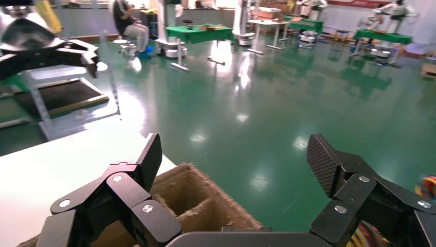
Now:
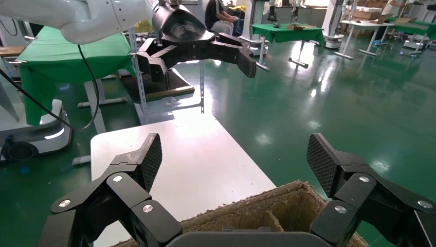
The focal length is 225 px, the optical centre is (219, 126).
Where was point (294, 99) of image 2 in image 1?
[216, 95]
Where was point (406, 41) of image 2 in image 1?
[302, 36]
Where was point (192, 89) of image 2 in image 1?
[106, 98]
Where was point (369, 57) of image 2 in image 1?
[276, 51]
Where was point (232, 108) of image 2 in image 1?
[156, 113]
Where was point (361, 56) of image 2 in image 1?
[270, 51]
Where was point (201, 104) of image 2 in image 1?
[118, 113]
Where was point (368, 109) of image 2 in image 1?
[279, 96]
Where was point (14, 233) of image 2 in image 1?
out of view
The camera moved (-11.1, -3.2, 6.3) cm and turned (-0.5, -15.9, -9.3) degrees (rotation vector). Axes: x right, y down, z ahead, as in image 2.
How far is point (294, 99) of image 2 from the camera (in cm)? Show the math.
In image 1: (216, 95)
Lens distortion: small
Corrected for the turn = (216, 95) rotated by (0.5, 15.9, 9.3) degrees = (285, 97)
Disparity in x = 285 − 294 = -9 px, too small to triangulate
Estimated depth ≈ 295.3 cm
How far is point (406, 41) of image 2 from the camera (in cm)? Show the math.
In image 1: (302, 36)
Lens distortion: small
Corrected for the turn = (302, 36) rotated by (0.5, 15.9, 9.3) degrees = (401, 41)
Disparity in x = 401 − 406 = -5 px, too small to triangulate
Estimated depth ≈ 556.0 cm
